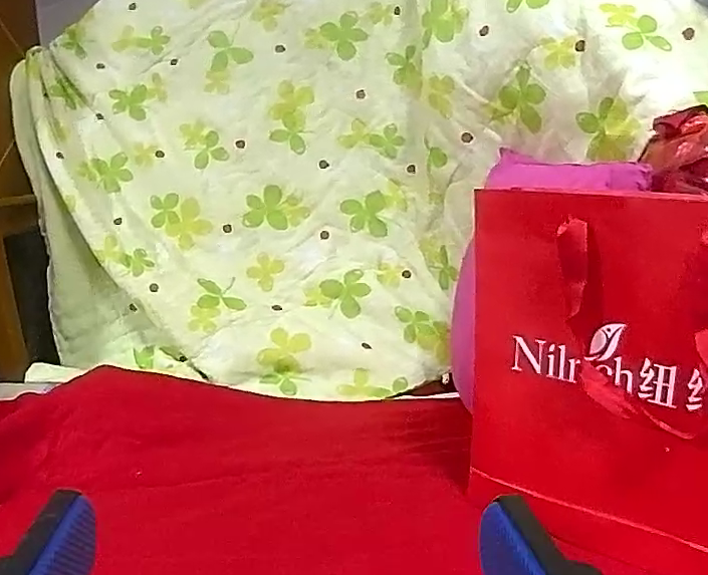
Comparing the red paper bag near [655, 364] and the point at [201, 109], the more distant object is the point at [201, 109].
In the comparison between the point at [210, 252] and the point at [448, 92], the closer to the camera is the point at [448, 92].
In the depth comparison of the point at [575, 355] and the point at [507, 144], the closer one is the point at [575, 355].
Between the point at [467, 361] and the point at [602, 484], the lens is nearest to the point at [602, 484].
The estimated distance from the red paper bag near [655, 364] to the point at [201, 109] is 106.3 cm.
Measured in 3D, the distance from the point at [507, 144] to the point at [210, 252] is 63.2 cm.
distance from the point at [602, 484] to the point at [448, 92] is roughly 68.8 cm
